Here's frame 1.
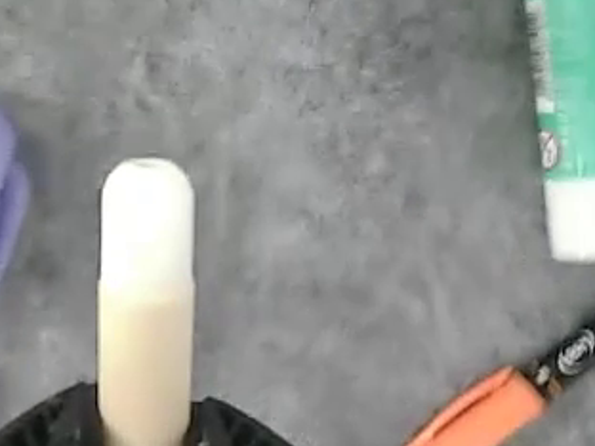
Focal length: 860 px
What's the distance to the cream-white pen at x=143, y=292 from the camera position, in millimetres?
113
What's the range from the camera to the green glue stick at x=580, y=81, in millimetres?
218
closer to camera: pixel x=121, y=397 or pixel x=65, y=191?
pixel x=121, y=397
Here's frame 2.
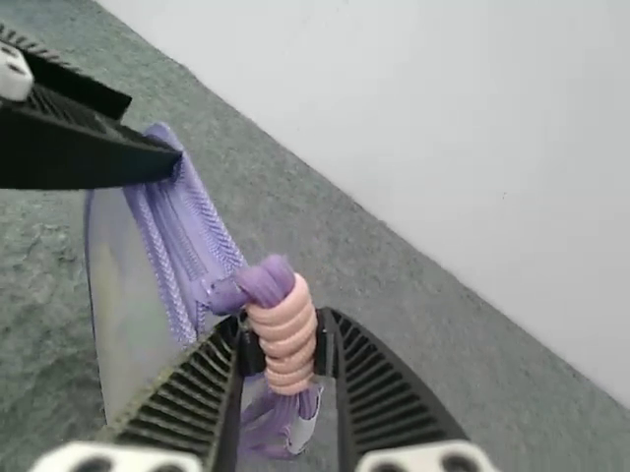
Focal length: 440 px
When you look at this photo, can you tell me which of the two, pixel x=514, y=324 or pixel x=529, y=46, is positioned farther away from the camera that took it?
pixel x=514, y=324
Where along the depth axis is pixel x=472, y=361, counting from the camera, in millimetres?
487
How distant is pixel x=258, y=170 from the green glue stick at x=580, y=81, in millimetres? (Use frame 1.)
81
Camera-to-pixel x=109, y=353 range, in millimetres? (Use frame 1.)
117
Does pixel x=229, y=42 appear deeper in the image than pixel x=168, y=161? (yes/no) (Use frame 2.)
yes
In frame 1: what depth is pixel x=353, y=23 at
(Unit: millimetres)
228
